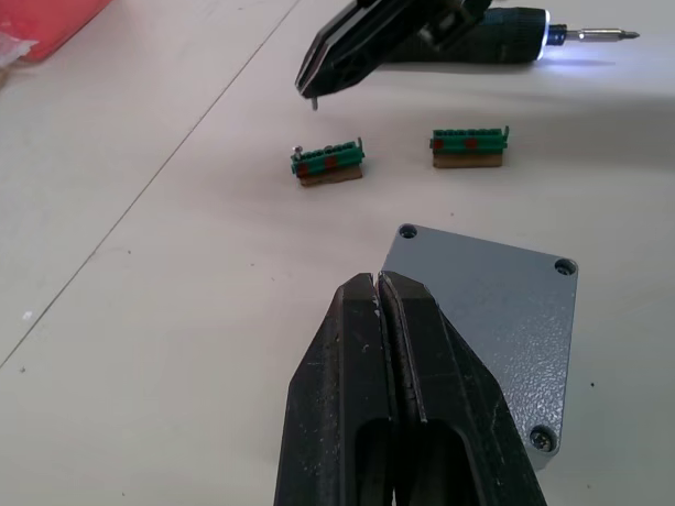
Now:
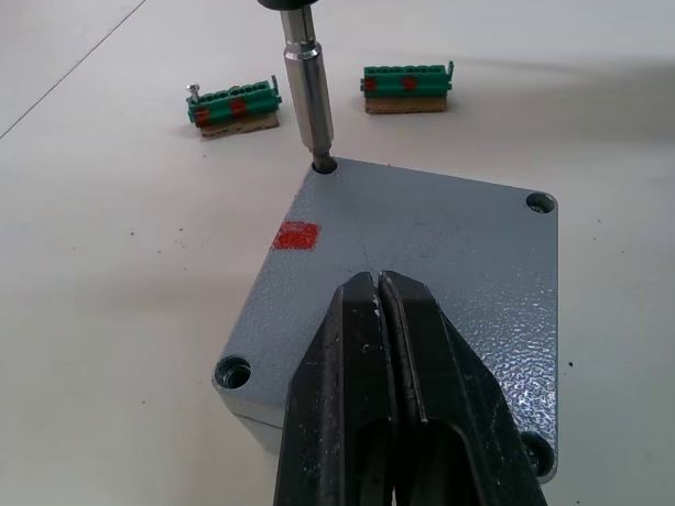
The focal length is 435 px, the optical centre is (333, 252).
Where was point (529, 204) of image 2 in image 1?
[557, 266]
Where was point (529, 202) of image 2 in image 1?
[557, 265]
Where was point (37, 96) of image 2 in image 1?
[174, 147]
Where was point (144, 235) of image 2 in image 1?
[262, 266]
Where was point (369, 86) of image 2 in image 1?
[437, 145]
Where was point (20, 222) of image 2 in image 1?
[171, 251]
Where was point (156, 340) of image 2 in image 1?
[275, 346]
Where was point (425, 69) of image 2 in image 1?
[485, 132]
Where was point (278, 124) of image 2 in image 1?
[361, 176]
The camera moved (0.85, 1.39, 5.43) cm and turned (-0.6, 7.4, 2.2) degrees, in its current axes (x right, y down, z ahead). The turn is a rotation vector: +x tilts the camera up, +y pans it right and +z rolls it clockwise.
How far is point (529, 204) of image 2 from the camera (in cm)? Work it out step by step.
In image 1: (557, 266)
Lens distortion: small
With the camera's turn undone = (557, 266) rotated by (0.6, -7.4, -2.2) degrees = (490, 254)
Disparity in y = 254 - 204 = 50 px
Pixels from centre = 254 - 252 = 2 px
Depth = (focal length × move down - pixels from centre × move ahead) / disparity = (435 × 1.39 - 2 × 5.43) / 50 = (604.65 - 10.86) / 50 = 593.79 / 50 = 11.9 cm
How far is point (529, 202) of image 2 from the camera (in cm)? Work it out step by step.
In image 1: (557, 265)
Lens distortion: small
With the camera's turn undone = (557, 265) rotated by (0.6, -7.4, -2.2) degrees = (490, 253)
Disparity in y = 253 - 202 = 51 px
Pixels from centre = 253 - 252 = 1 px
Depth = (focal length × move down - pixels from centre × move ahead) / disparity = (435 × 1.39 - 1 × 5.43) / 51 = (604.65 - 5.43) / 51 = 599.22 / 51 = 11.7 cm
